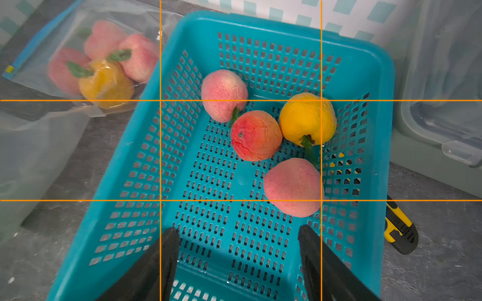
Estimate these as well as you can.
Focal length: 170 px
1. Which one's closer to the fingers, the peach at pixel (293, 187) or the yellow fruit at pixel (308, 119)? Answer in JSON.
{"value": "peach"}
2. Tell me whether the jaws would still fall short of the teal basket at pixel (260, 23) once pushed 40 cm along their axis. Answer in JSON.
{"value": false}
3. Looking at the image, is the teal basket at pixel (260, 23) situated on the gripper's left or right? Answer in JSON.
{"value": "right"}
